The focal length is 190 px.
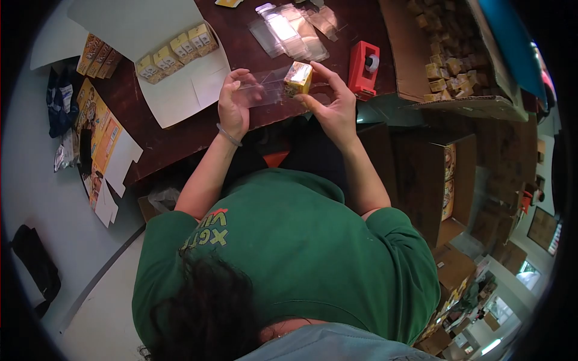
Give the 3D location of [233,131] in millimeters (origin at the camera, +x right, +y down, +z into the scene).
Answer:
(-93, -82, 323)

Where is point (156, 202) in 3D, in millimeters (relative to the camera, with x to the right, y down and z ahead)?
(-532, 108, 631)

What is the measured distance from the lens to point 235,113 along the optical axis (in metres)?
0.30

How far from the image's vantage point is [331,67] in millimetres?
408

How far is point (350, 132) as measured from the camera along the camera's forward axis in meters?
0.28

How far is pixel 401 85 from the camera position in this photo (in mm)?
414

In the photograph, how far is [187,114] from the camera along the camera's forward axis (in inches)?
15.13

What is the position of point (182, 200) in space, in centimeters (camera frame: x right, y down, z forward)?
(-21.6, 5.0, 34.8)

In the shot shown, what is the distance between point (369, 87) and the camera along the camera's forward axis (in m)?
0.38

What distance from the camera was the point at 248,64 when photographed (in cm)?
39.5

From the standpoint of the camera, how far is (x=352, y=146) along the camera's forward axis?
0.979 feet

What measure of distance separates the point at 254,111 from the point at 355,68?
0.27 m

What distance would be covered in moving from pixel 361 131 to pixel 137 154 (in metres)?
0.75

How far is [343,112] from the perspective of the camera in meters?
0.27
